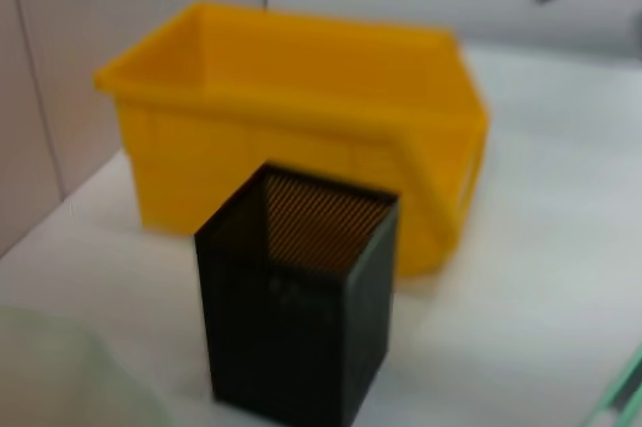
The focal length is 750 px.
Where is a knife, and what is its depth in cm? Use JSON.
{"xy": [620, 411], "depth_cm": 36.7}
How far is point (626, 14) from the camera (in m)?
0.753
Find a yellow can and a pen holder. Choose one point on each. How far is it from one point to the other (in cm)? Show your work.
Yellow can: at (287, 104), depth: about 40.0 cm
Pen holder: at (300, 301), depth: about 31.3 cm
Offset across the image: about 9.6 cm
Depth offset = 40.0 - 31.3 = 8.7 cm
Straight-line distance = sqrt(offset across the image^2 + depth offset^2) = sqrt(9.6^2 + 8.7^2) = 13.0 cm
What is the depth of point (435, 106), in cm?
50.9
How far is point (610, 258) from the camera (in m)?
0.479
